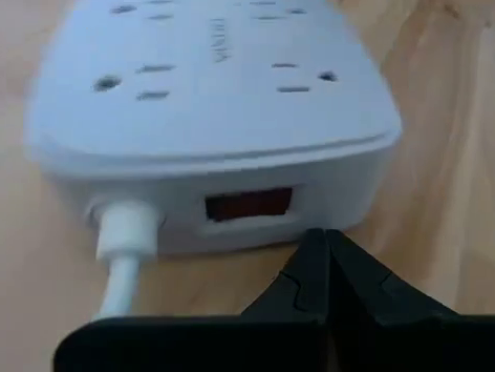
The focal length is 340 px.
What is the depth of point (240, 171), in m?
0.08
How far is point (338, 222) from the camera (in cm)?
10.7
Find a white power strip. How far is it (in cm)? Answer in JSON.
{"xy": [213, 114], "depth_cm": 8.3}
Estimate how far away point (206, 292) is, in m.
0.10
